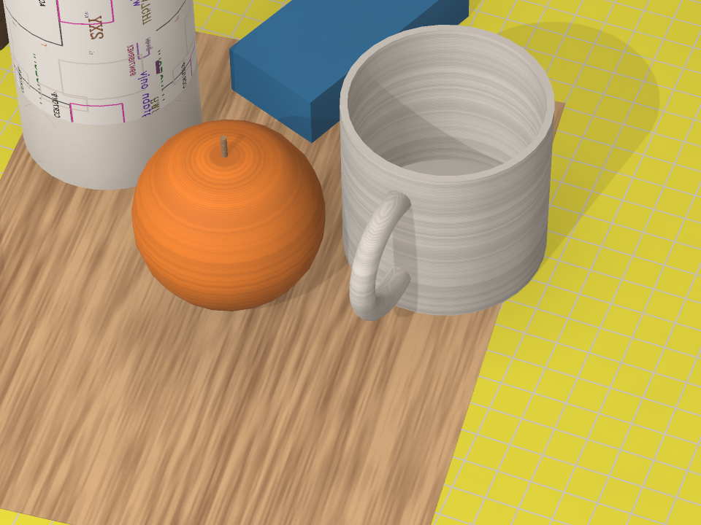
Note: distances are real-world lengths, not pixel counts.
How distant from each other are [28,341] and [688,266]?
0.878 ft

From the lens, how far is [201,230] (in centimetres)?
112.6

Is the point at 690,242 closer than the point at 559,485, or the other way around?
the point at 559,485

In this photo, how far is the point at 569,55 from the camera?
1265 millimetres

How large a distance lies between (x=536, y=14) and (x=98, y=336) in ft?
0.835

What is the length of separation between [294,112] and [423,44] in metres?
0.084

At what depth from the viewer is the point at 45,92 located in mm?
1183

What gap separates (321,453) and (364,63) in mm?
155

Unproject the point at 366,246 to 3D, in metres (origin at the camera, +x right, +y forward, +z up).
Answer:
(0.006, 1.110, 0.006)

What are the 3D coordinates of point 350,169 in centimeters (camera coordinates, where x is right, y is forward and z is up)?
(0.0, 114.2, 3.6)

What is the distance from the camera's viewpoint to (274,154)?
1140 millimetres

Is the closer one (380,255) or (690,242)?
(380,255)

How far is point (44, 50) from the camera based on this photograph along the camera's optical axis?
3.812 ft

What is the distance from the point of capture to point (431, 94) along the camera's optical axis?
1.191 meters

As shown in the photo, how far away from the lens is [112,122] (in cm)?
118.7

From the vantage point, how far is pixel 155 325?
3.844ft
